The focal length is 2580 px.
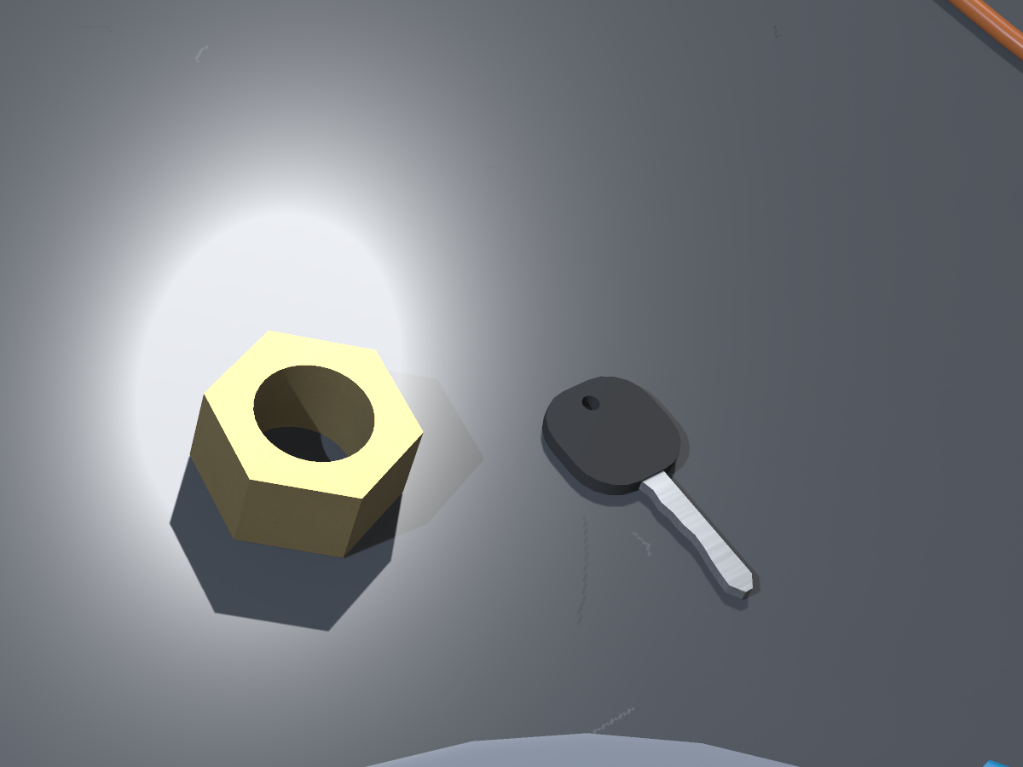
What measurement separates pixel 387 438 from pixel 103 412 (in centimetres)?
6.0

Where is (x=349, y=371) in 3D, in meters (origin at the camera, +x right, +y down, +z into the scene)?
(-0.033, -0.002, 0.521)

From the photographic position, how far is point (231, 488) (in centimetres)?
50.8

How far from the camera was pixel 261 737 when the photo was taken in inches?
19.14

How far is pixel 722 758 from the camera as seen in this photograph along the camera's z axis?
490 millimetres

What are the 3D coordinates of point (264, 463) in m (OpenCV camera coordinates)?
(-0.048, 0.016, 0.501)

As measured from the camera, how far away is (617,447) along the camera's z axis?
547 millimetres

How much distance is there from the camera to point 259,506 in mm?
505

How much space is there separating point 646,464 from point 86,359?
0.12 meters

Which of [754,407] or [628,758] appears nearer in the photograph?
[628,758]

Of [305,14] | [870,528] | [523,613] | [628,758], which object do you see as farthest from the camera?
[305,14]

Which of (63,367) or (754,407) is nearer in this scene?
(63,367)

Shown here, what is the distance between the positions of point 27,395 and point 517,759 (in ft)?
0.42

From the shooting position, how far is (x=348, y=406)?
1.724ft

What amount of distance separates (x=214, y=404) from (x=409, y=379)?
57 millimetres

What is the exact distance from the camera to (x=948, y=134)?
0.64 meters

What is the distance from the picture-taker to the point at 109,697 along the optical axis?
484 millimetres

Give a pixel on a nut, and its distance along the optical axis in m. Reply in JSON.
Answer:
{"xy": [320, 403], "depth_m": 0.529}
